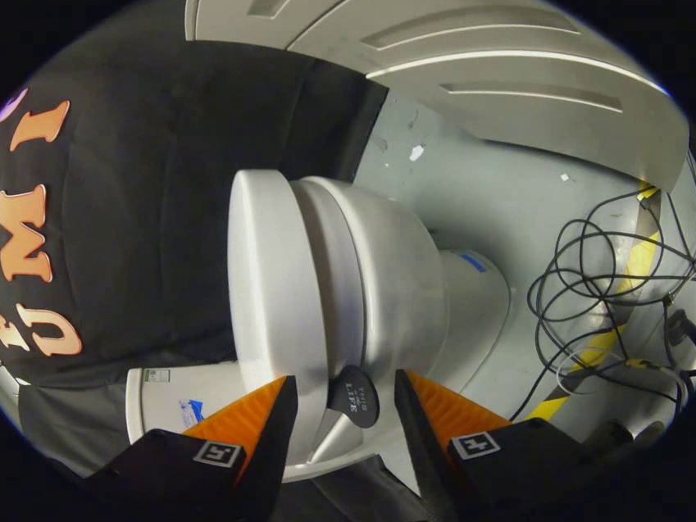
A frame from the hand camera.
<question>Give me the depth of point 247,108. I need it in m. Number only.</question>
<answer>0.822</answer>
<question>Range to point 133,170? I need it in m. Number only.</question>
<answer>0.665</answer>
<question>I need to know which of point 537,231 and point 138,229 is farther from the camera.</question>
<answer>point 138,229</answer>
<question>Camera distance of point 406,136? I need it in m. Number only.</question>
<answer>0.823</answer>
